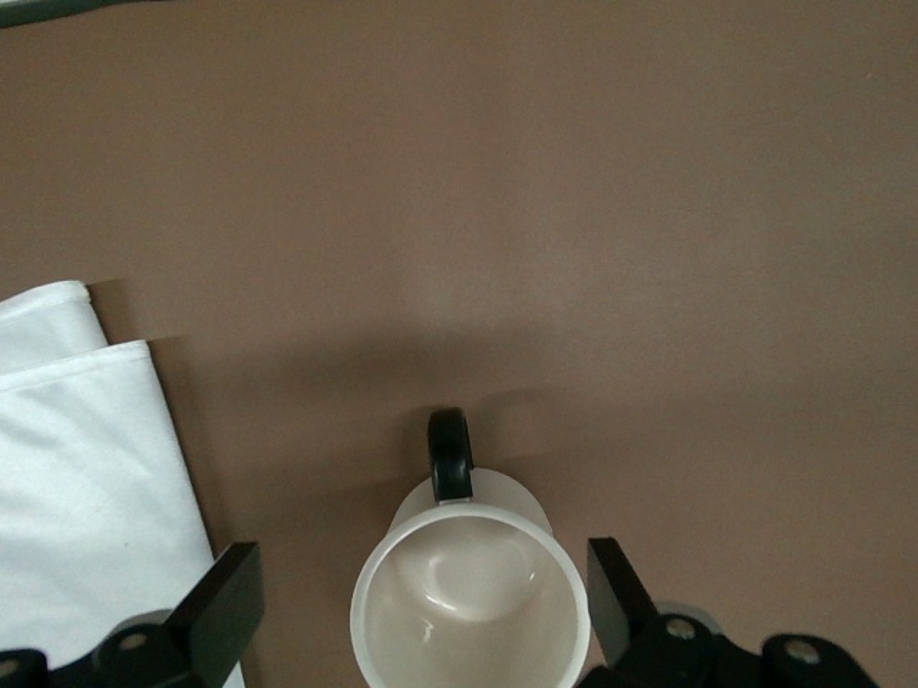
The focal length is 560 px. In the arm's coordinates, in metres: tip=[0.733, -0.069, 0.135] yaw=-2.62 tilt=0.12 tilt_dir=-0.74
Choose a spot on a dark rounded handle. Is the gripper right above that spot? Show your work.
Dark rounded handle: pixel (448, 429)
Spot straight below the gripper: (440, 489)
Gap right in the picture ≈ 0.003 m
Gap up in the picture ≈ 0.023 m
Picture right, in the arm's axes = (cos(yaw), sin(yaw)) = (cos(-2.62), sin(-2.62)) = (-0.867, -0.498)
Picture up, in the arm's axes = (-sin(yaw), cos(yaw)) = (0.498, -0.867)
Move = gap right · picture right + gap up · picture up = 0.003 · (-0.867, -0.498) + 0.023 · (0.498, -0.867) = (0.009, -0.021) m
Target = tip + move = (0.733, -0.069) + (0.009, -0.021) = (0.742, -0.090) m
Distance to move = √(0.009² + (-0.021)²) = 0.023 m
Lined up (within 0.02 m)? 0.023 ≥ 0.02, so no
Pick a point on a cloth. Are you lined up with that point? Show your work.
Cloth: pixel (103, 538)
Spot straight below the gripper: (440, 489)
Gap right in the picture ≈ -0.192 m
Gap up in the picture ≈ -0.044 m
Picture right, in the arm's axes = (cos(yaw), sin(yaw)) = (cos(-2.62), sin(-2.62)) = (-0.867, -0.498)
Picture up, in the arm's axes = (-sin(yaw), cos(yaw)) = (0.498, -0.867)
Move = gap right · picture right + gap up · picture up = -0.192 · (-0.867, -0.498) + (-0.044) · (0.498, -0.867) = (0.145, 0.134) m
Target = tip + move = (0.733, -0.069) + (0.145, 0.134) = (0.878, 0.065) m
Distance to move = √(0.145² + 0.134²) = 0.197 m
Lined up (within 0.02 m)? 0.197 ≥ 0.02, so no
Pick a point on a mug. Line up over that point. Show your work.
Mug: pixel (469, 598)
Spot straight below the gripper: (440, 489)
Gap right in the picture ≈ 0.010 m
Gap up in the picture ≈ -0.076 m
Picture right, in the arm's axes = (cos(yaw), sin(yaw)) = (cos(-2.62), sin(-2.62)) = (-0.867, -0.498)
Picture up, in the arm's axes = (-sin(yaw), cos(yaw)) = (0.498, -0.867)
Move = gap right · picture right + gap up · picture up = 0.010 · (-0.867, -0.498) + (-0.076) · (0.498, -0.867) = (-0.047, 0.061) m
Target = tip + move = (0.733, -0.069) + (-0.047, 0.061) = (0.686, -0.008) m
Distance to move = √((-0.047)² + 0.061²) = 0.077 m
Already lined up (within 0.02 m)? 0.077 ≥ 0.02, so no
